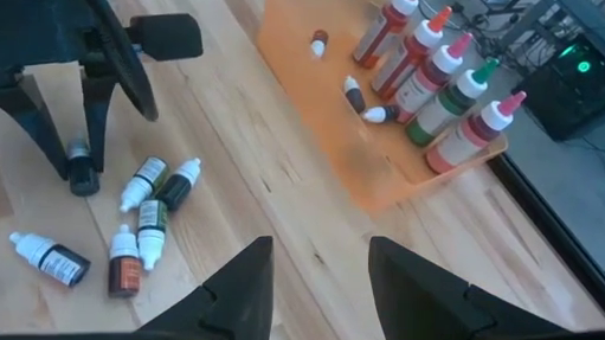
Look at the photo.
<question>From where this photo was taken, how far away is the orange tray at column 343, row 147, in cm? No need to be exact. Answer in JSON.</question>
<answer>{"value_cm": 36}</answer>
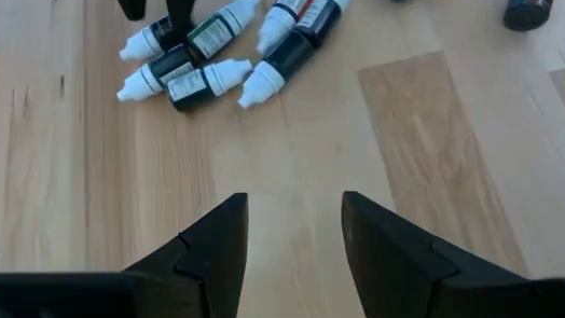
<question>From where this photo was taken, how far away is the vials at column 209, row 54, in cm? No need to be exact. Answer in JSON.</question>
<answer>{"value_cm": 19}</answer>
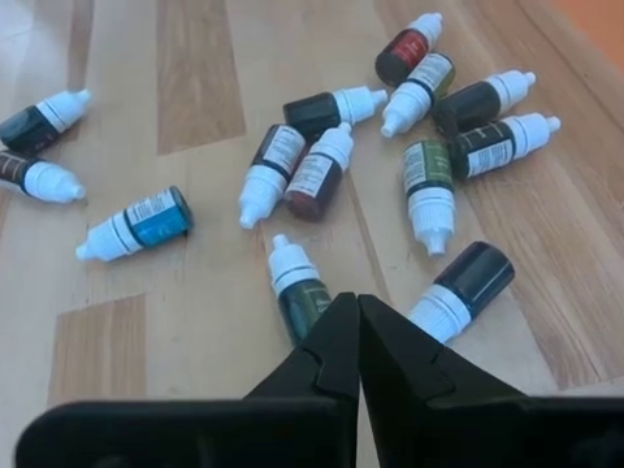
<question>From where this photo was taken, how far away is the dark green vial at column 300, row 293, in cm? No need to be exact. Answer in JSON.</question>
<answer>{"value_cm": 15}</answer>
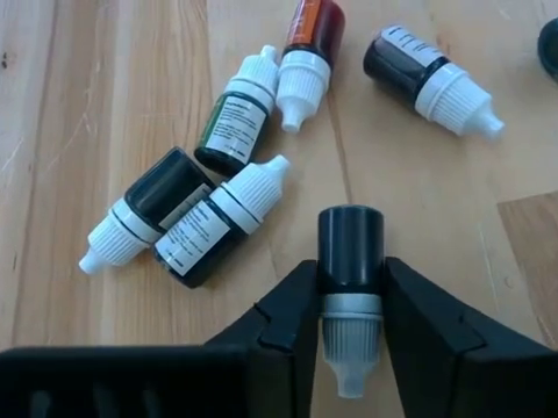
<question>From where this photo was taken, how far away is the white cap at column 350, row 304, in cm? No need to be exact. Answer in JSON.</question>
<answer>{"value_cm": 9}</answer>
